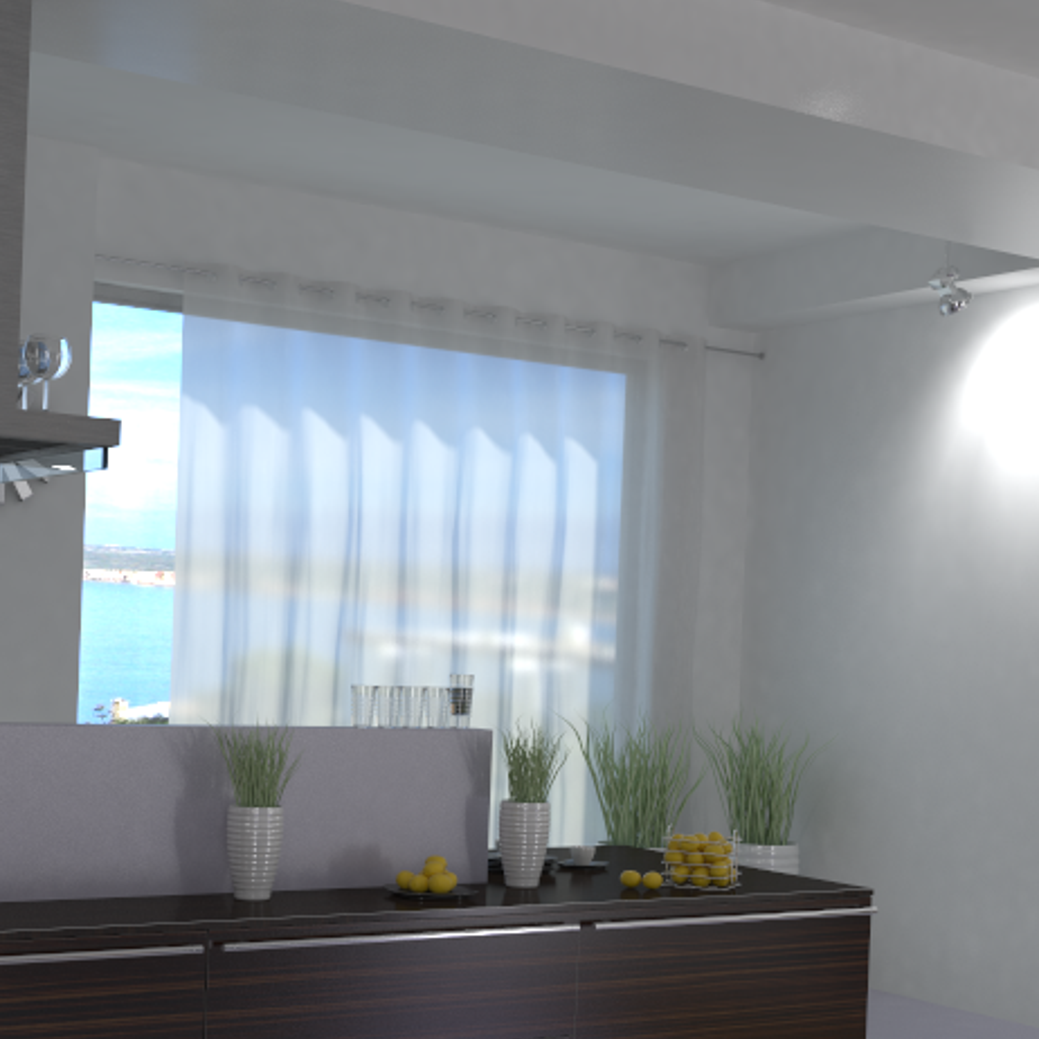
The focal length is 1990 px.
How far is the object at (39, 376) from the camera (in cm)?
531.6
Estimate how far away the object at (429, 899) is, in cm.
547.6
